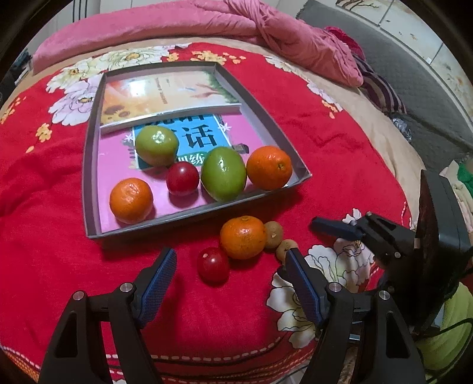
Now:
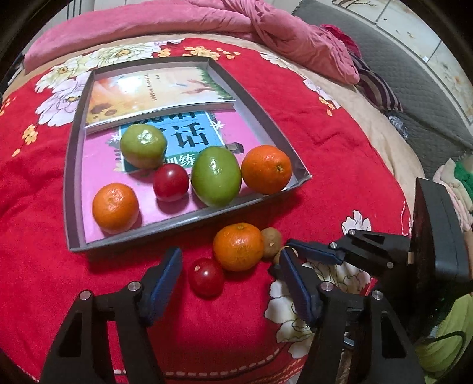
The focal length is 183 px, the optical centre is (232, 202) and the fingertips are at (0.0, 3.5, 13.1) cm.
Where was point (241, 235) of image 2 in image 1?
[245, 226]
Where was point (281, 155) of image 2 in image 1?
[282, 155]
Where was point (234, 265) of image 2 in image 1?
[238, 253]
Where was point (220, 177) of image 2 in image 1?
[228, 174]
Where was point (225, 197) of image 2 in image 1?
[231, 192]
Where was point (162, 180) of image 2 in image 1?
[175, 176]
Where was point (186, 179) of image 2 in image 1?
[196, 176]
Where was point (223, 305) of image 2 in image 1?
[228, 293]
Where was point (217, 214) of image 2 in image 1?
[224, 207]
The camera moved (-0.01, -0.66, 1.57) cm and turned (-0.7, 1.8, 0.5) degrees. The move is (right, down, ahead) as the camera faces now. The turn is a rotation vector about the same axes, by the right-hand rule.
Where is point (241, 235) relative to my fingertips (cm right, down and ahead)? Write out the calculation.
In image 1: (245, 226)
Lens distortion: small
With the camera's turn undone = (245, 226) rotated by (0.7, -1.8, -0.5) degrees = (239, 224)
Shift in y = 224 - 235 = -11 px
Pixels from centre = 224 - 202 = 22 px
Depth = (focal length * move down - pixels from centre * move ahead) / shift = (183 * (-0.66) - 22 * 1.57) / (-11) = (-120.78 - 34.54) / (-11) = -155.32 / (-11) = 14.1 cm
Right of the camera = (x - centre x) * depth / focal length = (241 - 232) * 14.1 / 183 = 0.7 cm
Down from the camera = (y - centre y) * depth / focal length = (235 - 202) * 14.1 / 183 = 2.5 cm
Offset = (right, down, depth) - fingertips = (0.7, 2.5, 14.1) - (0.0, 3.5, 13.1) = (0.7, -1.0, 1.0) cm
Between the fingers? maybe
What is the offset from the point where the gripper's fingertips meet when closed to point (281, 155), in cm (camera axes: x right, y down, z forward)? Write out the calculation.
In image 1: (282, 155)
Lens distortion: small
With the camera's turn undone = (282, 155) rotated by (0.7, -1.8, -0.5) degrees = (276, 153)
Shift in x = 276 - 281 = -5 px, too small to triangulate
Depth by eye ~ 13.4 cm
Right of the camera ~ 3.7 cm
Down from the camera ~ -3.6 cm
Offset = (right, down, depth) - fingertips = (3.7, -3.6, 13.4) - (0.0, 3.5, 13.1) = (3.7, -7.1, 0.3) cm
Between the fingers? no
